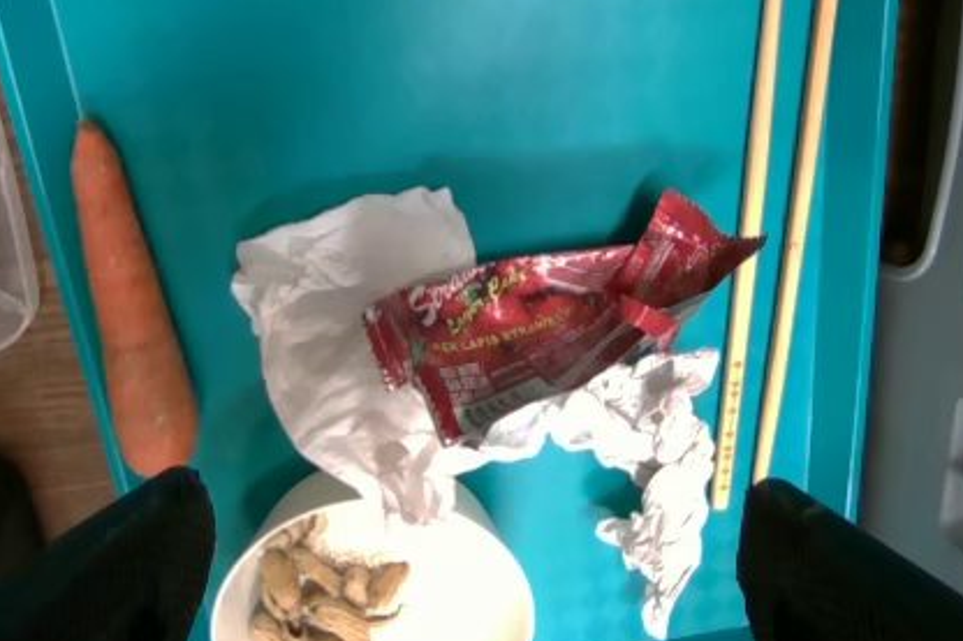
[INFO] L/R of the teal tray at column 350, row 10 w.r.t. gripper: left
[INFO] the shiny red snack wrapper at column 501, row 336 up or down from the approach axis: down
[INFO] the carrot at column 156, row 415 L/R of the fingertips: left
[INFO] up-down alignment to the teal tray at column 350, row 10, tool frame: up: 3.1 cm
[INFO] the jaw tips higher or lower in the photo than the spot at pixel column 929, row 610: higher
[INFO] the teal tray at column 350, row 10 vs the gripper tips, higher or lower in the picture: higher
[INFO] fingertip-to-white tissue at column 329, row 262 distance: 17.9 cm
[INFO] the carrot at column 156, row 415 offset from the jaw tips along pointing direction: 14.0 cm
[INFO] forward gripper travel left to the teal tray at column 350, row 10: 19.3 cm
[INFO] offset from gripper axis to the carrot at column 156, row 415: left: 11.4 cm / down: 9.9 cm
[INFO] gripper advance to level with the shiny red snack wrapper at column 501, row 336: 15.0 cm
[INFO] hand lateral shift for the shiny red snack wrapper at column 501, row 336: right: 0.8 cm
